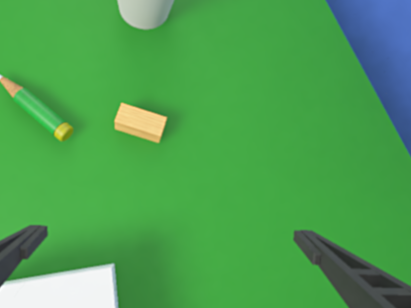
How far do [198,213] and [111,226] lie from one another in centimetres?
8.0

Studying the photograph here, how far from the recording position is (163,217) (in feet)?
0.93

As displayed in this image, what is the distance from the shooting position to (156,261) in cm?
27.2

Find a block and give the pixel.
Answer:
(140, 123)

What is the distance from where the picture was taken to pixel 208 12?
36.2 cm

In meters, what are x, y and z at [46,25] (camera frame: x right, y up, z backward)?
(-0.168, 0.136, -0.308)

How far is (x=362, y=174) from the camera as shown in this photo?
1.138 ft

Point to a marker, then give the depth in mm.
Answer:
(38, 110), 266 mm

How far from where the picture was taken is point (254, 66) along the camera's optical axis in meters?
0.35

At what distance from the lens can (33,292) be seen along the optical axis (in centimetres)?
20.0

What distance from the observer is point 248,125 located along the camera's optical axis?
331 millimetres

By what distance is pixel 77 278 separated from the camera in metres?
0.21

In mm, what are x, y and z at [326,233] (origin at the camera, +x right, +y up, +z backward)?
(114, -75, -318)
